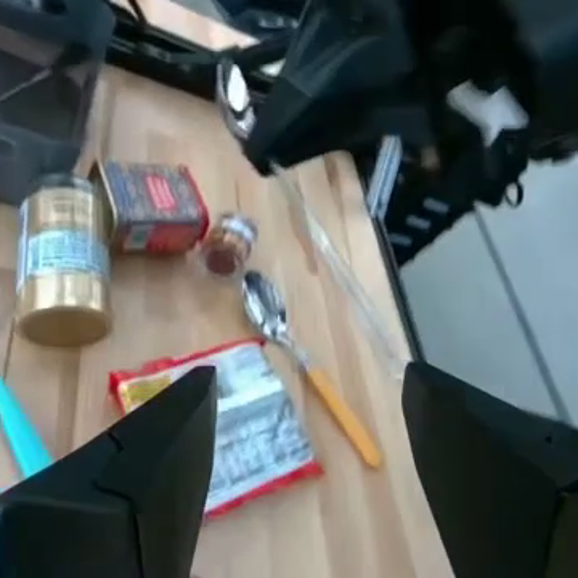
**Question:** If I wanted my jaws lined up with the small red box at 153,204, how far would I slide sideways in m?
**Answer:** left 0.097

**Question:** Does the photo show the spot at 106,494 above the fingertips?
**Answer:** no

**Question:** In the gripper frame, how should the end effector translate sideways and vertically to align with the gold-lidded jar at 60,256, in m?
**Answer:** left 0.139, then down 0.033

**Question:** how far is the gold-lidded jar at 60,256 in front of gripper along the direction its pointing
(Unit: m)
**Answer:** 0.216

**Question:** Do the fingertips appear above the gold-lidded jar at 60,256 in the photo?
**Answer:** no

